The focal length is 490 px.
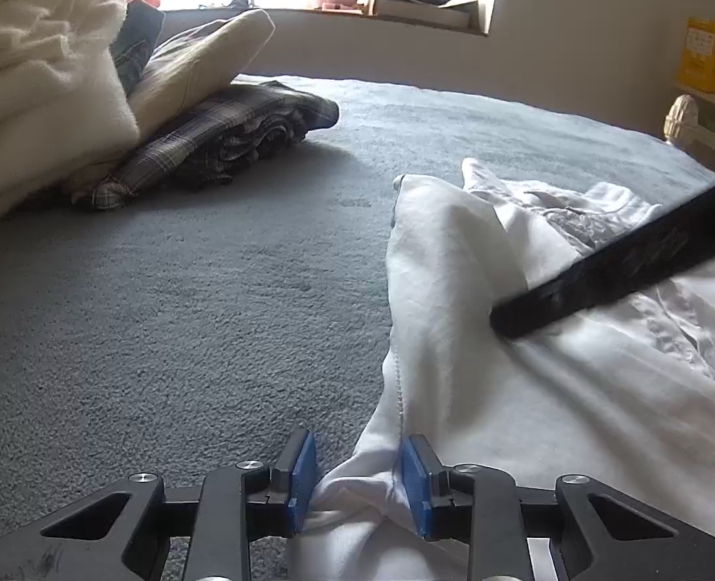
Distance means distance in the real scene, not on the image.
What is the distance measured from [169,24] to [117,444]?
157.3 centimetres

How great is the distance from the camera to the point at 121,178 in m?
0.303

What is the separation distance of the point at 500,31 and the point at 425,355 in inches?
61.68

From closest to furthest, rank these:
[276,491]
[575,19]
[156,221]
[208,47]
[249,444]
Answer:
[276,491], [249,444], [156,221], [208,47], [575,19]

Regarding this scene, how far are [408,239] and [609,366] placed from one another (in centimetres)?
11.1

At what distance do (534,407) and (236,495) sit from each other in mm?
116

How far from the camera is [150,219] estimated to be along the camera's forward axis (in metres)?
0.286

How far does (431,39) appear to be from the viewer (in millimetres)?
1408

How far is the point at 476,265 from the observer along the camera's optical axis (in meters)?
0.217

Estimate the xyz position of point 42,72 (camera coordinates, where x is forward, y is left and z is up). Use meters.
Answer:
(0.233, 0.190, 0.138)

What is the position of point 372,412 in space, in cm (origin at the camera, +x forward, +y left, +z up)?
(17.0, -0.5, -4.3)

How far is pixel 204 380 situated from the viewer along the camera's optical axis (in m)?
0.175

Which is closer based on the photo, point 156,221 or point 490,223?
point 490,223

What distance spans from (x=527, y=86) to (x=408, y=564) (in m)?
1.652

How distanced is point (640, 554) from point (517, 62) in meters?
1.666

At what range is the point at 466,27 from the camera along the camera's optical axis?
1.486 m

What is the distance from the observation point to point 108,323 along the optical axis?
19.6 centimetres

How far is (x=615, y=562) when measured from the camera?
0.192ft

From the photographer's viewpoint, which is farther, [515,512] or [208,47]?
[208,47]

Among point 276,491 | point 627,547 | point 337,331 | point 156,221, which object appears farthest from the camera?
point 156,221

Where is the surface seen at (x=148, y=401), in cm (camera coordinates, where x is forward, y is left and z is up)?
(16.2, 7.5, -3.9)

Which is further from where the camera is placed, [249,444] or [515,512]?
[249,444]

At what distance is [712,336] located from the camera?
0.234 m
